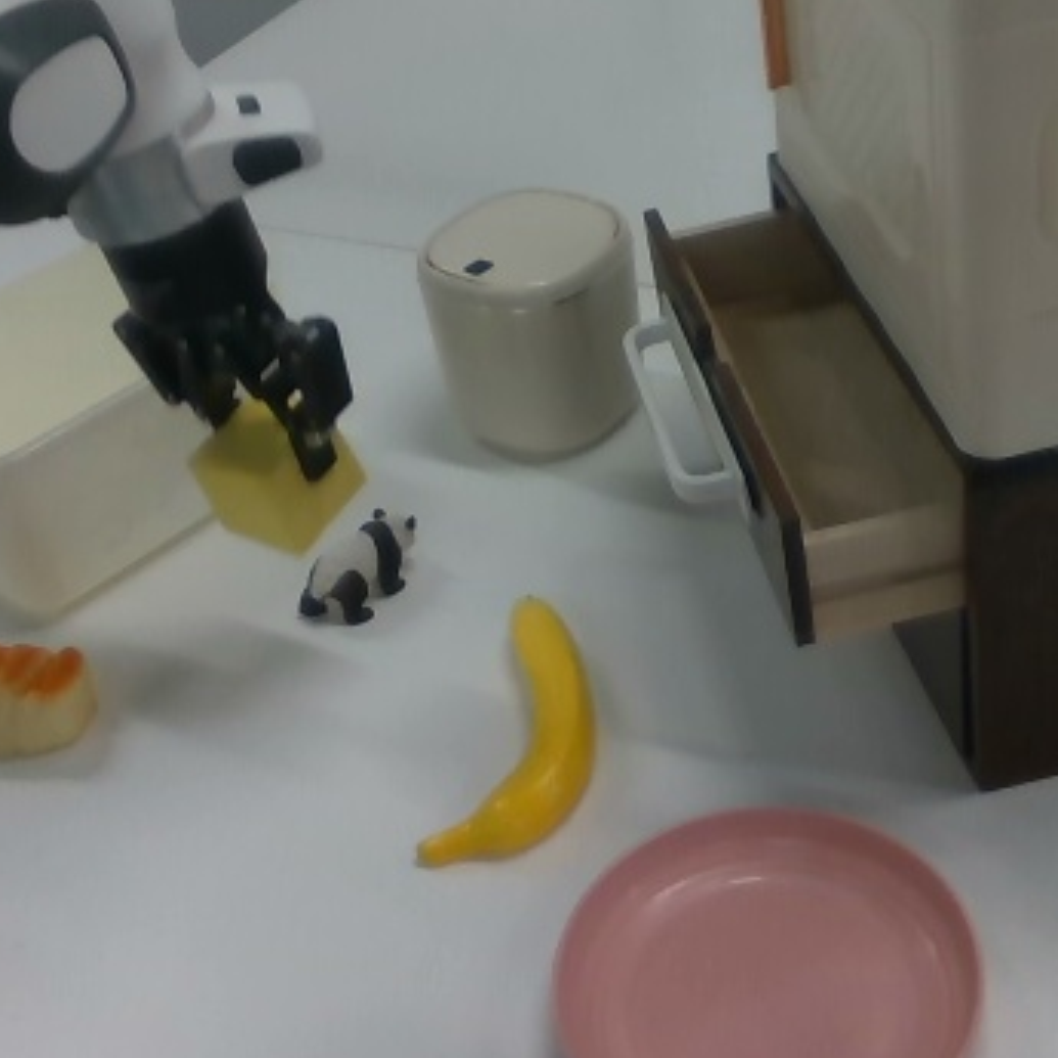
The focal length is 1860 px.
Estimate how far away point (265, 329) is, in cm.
94.6
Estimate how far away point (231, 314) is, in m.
0.945
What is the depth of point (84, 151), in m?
0.803
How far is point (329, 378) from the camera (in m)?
0.959
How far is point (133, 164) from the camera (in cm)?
87.1
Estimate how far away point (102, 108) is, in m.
0.811
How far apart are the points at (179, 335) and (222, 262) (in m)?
0.069
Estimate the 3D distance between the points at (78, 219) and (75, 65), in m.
0.123
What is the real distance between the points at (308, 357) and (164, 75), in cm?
15.7
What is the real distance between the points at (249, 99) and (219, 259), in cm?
8.0
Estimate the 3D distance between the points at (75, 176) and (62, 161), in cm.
1.4
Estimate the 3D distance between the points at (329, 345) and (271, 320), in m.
0.033
